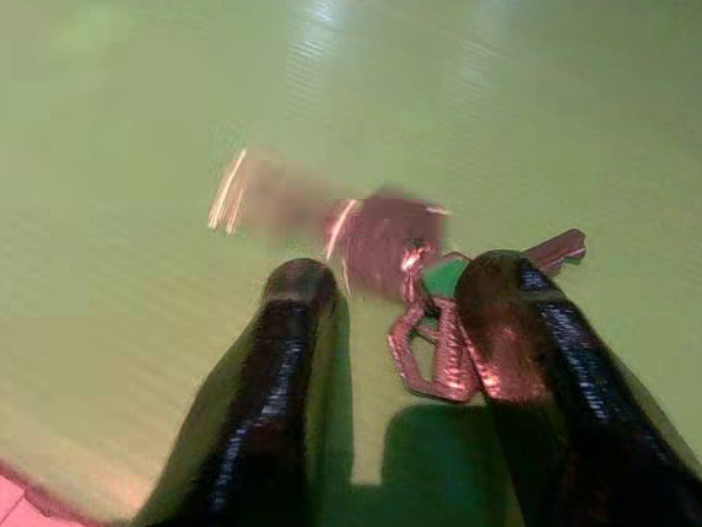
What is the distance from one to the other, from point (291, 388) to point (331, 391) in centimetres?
3.6

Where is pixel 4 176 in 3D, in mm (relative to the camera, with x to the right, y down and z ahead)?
(-80, -20, 118)

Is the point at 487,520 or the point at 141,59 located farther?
the point at 141,59

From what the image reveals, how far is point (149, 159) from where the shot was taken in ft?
0.405

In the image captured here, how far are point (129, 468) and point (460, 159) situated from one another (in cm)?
10.2

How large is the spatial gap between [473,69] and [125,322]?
0.123 metres

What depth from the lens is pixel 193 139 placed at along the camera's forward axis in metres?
0.128

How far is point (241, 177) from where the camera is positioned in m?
0.122

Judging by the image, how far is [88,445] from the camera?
92mm

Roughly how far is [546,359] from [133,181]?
0.325 feet

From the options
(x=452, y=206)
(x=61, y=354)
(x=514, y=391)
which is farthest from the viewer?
(x=452, y=206)

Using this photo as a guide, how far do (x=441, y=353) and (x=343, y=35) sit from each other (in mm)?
108

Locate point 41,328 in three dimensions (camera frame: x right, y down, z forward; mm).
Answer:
(-62, 13, 102)

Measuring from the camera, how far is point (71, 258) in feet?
0.357

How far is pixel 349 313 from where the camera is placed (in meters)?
0.116

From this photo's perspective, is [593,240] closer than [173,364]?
No

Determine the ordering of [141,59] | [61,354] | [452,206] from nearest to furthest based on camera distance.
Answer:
[61,354], [452,206], [141,59]

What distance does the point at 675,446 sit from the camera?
0.061 meters

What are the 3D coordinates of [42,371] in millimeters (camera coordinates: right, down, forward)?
(-59, 21, 98)

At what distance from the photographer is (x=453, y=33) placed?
6.45 inches

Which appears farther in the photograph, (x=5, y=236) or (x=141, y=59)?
(x=141, y=59)

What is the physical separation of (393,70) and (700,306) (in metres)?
0.103

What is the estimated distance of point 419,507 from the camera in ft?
0.277
